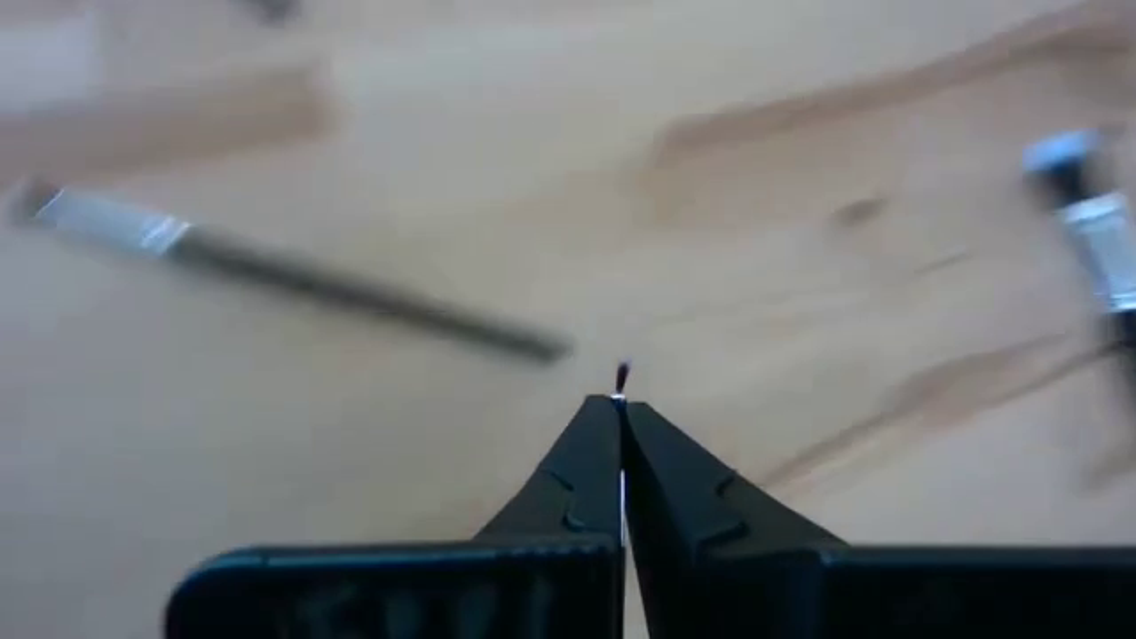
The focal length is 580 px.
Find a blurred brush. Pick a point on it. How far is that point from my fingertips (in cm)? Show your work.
Where the fingertips would meet: at (626, 425), depth ≈ 11.0 cm
Blurred brush: at (291, 276), depth ≈ 15.3 cm
Forward = object depth - fingertip depth = 15.3 - 11.0 = 4.3 cm
Right of the fingertips ≈ -8.5 cm
Down from the fingertips ≈ -3.2 cm
Total distance = √(forward² + right² + down²) = √(4.3² + (-8.5)² + (-3.2)²) = 10.0 cm
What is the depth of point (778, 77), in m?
0.203
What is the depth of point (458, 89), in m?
0.173
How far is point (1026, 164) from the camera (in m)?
0.225
